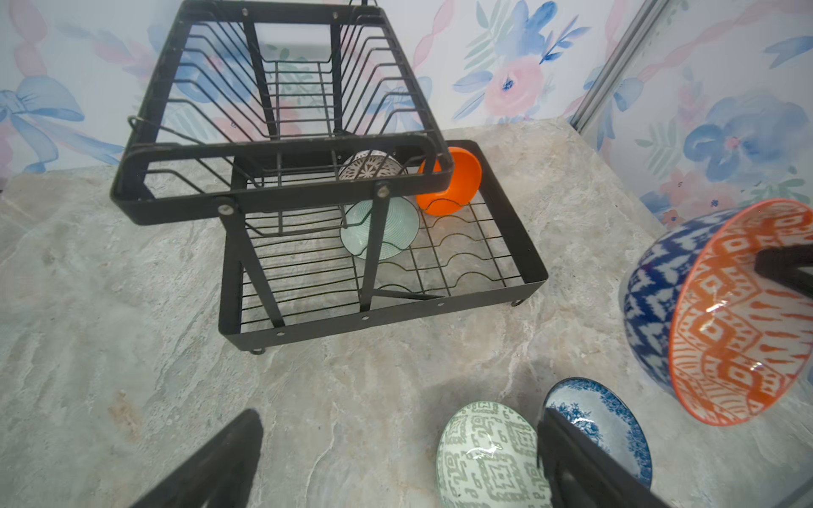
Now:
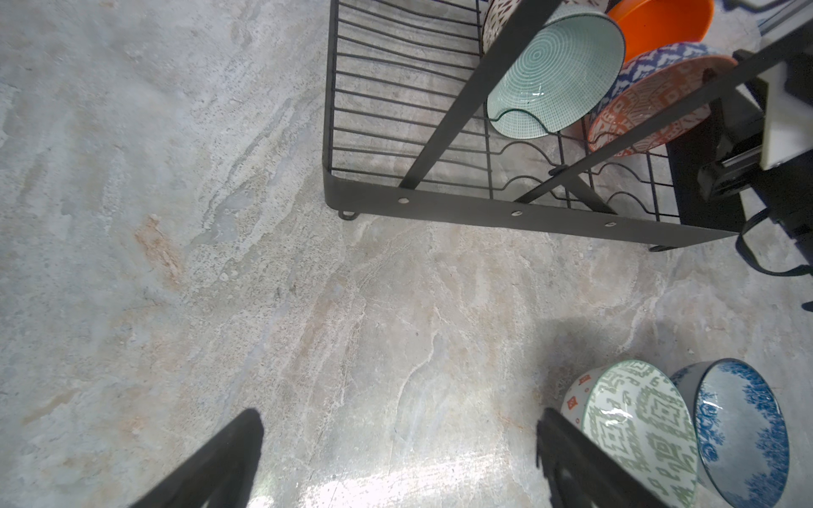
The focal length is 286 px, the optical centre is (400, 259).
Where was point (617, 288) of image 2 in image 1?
[489, 344]
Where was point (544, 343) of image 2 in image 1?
[431, 407]
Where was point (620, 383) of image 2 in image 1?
[492, 424]
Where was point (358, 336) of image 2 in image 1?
[271, 442]
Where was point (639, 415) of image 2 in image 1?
[515, 449]
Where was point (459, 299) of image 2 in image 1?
[352, 391]
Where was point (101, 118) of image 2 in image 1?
[93, 335]
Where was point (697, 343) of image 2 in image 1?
[575, 370]
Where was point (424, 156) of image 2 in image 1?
[269, 309]
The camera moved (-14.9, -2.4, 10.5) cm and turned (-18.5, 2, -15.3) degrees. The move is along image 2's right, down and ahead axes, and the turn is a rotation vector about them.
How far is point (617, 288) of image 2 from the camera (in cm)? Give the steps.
Match in image 1: (489, 344)
Lens distortion: small
With the camera's turn undone = (489, 344) rotated by (18.5, -2, 15.3) degrees = (462, 268)
Parallax in x = 462 − 617 = -155 px
Pixels from centre = 462 − 400 = 62 px
Depth = (focal length × move right − pixels from centre × move ahead) ÷ parallax = (286 × (-14.9) − 62 × 10.5) ÷ (-155) = (-4261.4 − 651) ÷ (-155) = -4912.4 ÷ (-155) = 31.7 cm
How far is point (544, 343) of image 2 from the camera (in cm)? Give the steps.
Match in image 1: (431, 407)
Lens distortion: small, but non-square pixels can throw off triangulation
Estimated depth ≈ 28.2 cm
